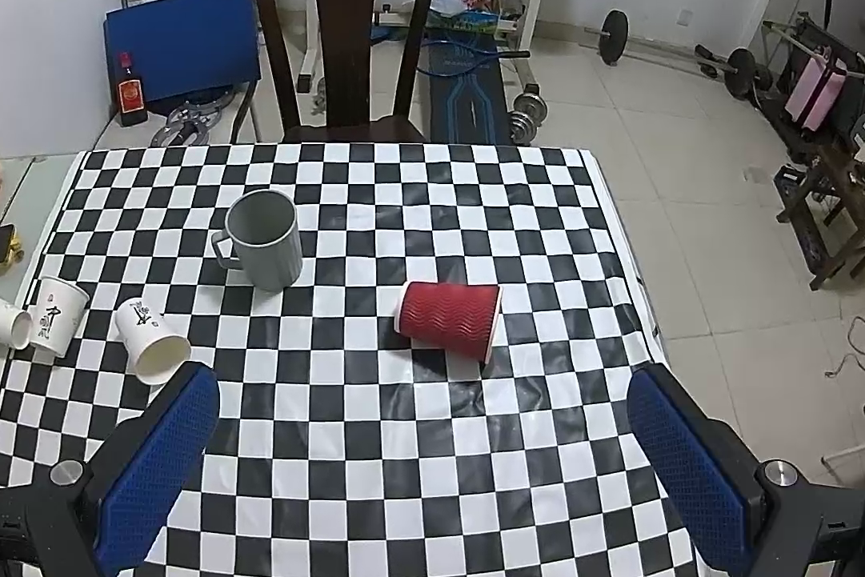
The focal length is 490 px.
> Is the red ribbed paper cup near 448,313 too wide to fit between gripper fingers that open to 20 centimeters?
No.
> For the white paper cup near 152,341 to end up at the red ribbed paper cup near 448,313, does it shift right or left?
right
